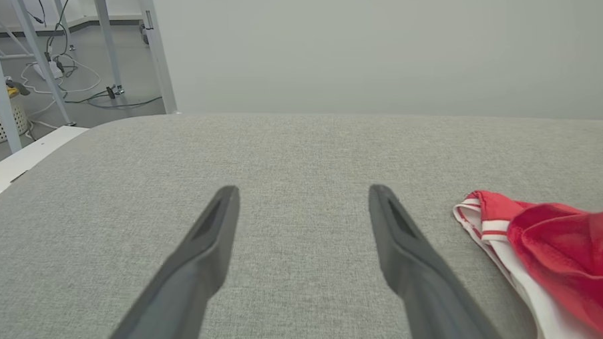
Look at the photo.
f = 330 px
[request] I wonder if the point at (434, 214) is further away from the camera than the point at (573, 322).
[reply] yep
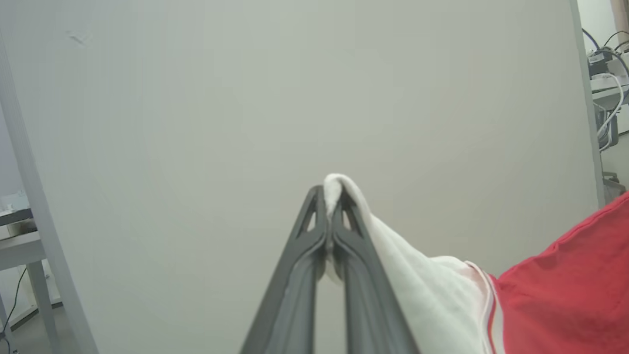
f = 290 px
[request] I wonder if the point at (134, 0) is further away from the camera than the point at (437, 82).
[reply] nope
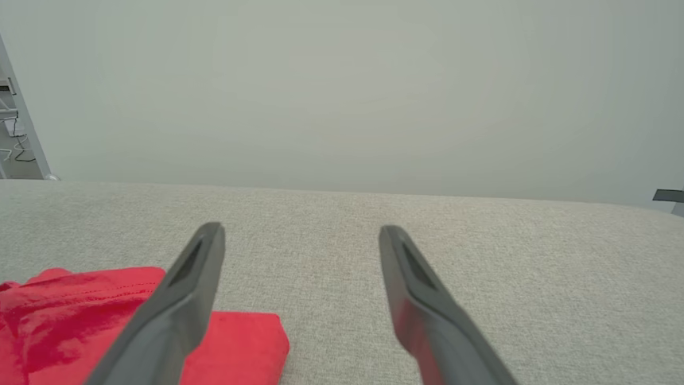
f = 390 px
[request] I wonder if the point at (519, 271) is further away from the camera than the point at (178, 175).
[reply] nope
